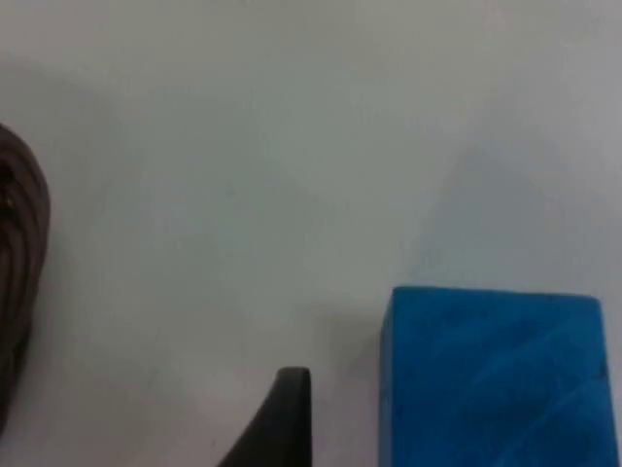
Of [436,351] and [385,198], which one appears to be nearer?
[436,351]

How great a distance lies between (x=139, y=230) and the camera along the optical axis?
0.207 m

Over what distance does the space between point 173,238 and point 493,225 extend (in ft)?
0.357

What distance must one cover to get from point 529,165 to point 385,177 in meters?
0.050

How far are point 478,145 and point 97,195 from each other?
0.136 meters

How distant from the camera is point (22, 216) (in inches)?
5.43

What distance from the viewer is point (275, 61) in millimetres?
230

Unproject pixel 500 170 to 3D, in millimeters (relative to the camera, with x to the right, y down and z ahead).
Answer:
(64, -25, 208)

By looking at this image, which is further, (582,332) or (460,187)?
(460,187)

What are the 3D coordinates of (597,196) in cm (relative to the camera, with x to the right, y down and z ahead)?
(9.5, -1.6, 20.3)

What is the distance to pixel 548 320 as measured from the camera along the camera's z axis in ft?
0.450

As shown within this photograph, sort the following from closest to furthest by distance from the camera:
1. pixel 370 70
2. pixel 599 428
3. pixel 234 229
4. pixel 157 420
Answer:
pixel 599 428, pixel 157 420, pixel 234 229, pixel 370 70

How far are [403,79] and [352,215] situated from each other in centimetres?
5.9

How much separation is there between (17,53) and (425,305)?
0.641 ft

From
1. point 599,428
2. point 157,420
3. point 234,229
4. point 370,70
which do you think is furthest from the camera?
point 370,70

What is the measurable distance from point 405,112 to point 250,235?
73 millimetres

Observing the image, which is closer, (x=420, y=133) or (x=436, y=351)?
(x=436, y=351)

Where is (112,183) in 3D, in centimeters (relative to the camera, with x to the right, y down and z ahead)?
(-7.3, -2.2, 21.4)

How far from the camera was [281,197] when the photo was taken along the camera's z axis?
8.23 inches

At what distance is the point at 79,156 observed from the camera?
0.719ft

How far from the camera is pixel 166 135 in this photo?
0.220 meters

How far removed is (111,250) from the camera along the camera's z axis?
20.5 cm

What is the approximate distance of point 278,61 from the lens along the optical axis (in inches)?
9.04
